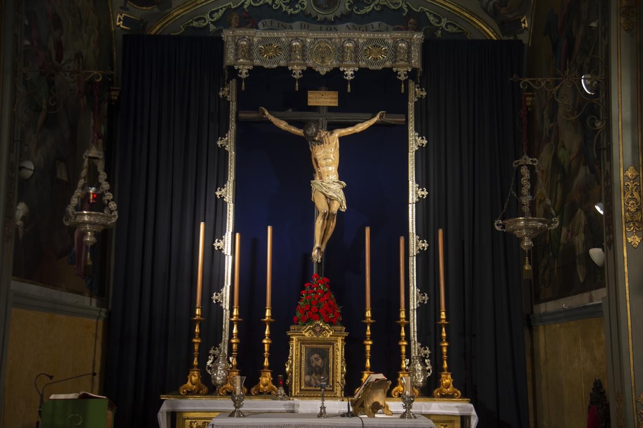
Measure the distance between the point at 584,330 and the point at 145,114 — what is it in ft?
17.4

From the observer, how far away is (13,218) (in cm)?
623

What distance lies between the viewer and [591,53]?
7.12m

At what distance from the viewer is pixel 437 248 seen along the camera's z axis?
879 centimetres

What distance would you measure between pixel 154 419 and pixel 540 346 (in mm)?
4250

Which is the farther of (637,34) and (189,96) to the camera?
(189,96)

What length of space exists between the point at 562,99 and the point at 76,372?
18.9 feet

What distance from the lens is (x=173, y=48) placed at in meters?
9.17

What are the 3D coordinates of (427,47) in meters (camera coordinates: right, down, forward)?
(1.26, -1.98, 9.28)

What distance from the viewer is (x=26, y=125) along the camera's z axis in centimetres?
688

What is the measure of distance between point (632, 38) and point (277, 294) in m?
4.59

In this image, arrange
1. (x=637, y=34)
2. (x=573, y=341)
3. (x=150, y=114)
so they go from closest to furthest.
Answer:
(x=637, y=34) → (x=573, y=341) → (x=150, y=114)

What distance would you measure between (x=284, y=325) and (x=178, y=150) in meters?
2.33

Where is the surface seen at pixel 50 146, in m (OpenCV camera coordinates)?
(-2.59, -0.65, 7.43)

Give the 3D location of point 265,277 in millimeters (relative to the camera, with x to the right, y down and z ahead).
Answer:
(-635, 726, 8828)

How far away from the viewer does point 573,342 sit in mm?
7512

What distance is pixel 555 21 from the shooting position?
8.45 meters

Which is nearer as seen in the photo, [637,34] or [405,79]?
[637,34]

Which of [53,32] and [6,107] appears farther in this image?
[53,32]

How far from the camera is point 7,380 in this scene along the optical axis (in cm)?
638

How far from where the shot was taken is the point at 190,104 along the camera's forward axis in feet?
29.7

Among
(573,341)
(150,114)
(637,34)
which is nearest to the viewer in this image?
(637,34)

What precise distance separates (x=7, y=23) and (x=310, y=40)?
381cm
